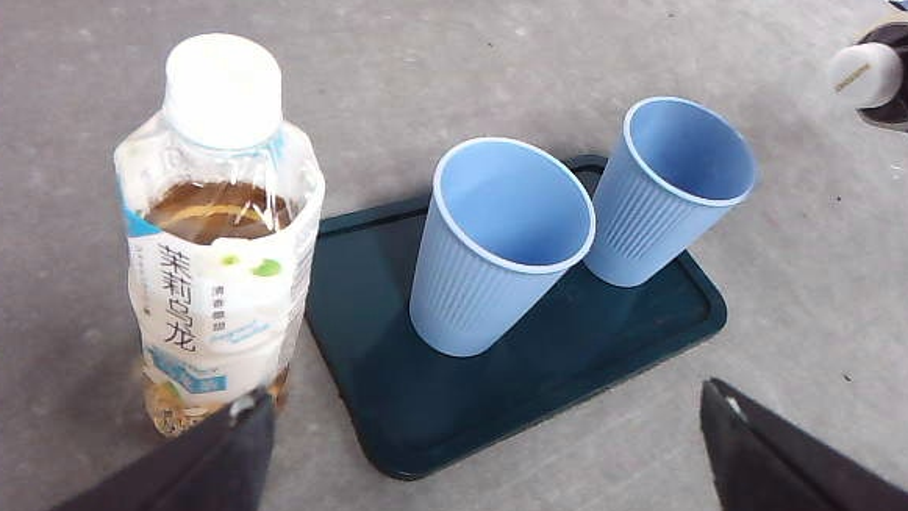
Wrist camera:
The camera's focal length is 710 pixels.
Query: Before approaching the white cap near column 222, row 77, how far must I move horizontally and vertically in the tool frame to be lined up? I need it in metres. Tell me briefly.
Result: Move 0.078 m to the left and 0.041 m up.
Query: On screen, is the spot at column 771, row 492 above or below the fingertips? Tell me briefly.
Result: In the photo, the spot at column 771, row 492 is below the fingertips.
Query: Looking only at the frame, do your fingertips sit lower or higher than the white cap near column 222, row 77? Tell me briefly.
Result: The fingertips are lower in the frame.
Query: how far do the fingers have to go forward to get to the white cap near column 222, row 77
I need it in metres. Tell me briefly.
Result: 0.103 m from the fingertips.
